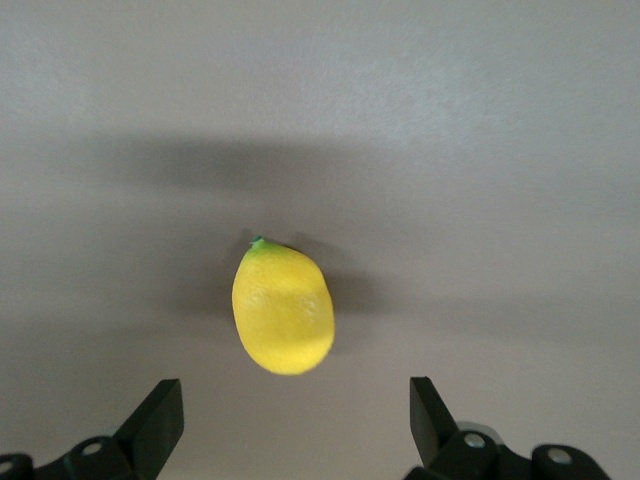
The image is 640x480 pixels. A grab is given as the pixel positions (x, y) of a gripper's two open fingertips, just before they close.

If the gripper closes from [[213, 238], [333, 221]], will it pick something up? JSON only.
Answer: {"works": false, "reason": "misses"}

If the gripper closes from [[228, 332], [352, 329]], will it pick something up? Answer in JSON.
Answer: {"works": true}

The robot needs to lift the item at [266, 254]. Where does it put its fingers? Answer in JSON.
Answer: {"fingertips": [[218, 286], [352, 319]]}

